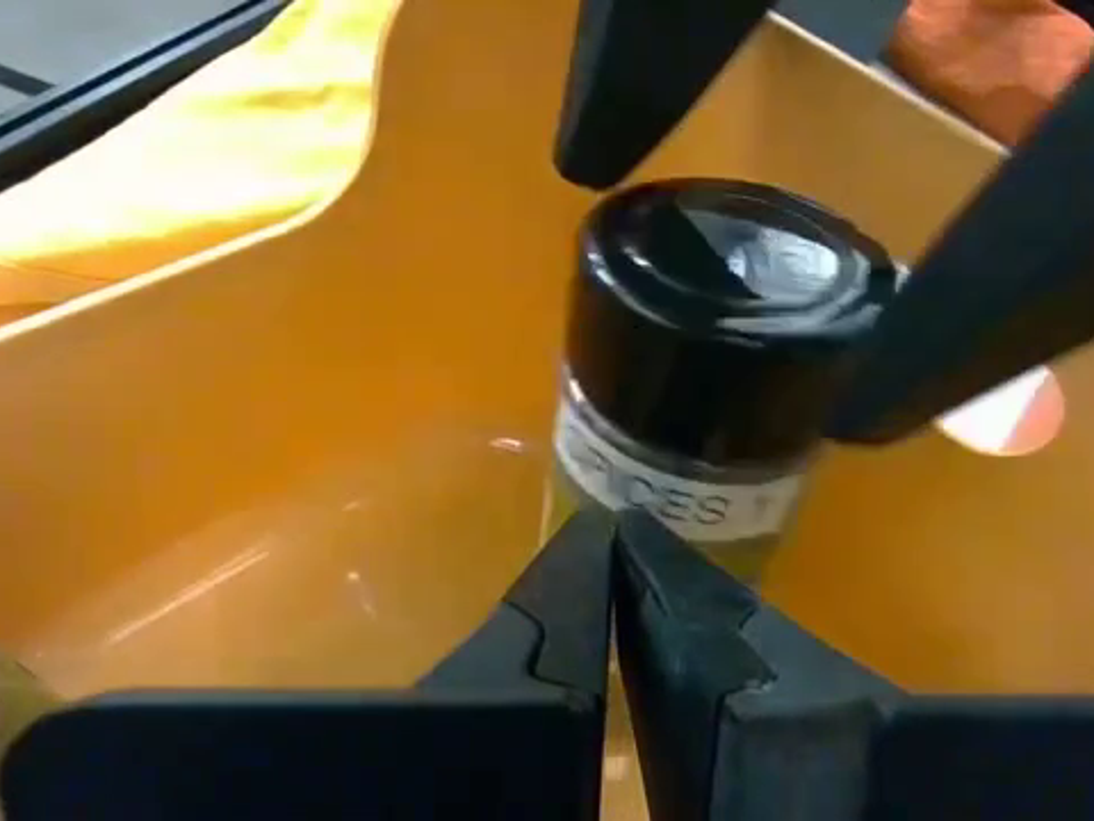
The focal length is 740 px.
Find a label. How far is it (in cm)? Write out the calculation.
Location: (712, 511)
Edges: (555, 448), (783, 520)
Size in pixels = √((783 − 555)² + (520 − 448)²) = 239 px
True size ≈ 3.7 cm
Depth = focal length × true size / size in pixels = 740 × 3.7 / 239 = 11.5 cm
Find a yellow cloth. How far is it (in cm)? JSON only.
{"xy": [240, 149], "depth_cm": 25.2}
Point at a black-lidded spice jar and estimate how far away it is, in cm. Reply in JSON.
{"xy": [732, 283], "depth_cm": 9.6}
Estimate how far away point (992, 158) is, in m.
0.116
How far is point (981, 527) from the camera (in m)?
0.136
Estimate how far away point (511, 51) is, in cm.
14.8
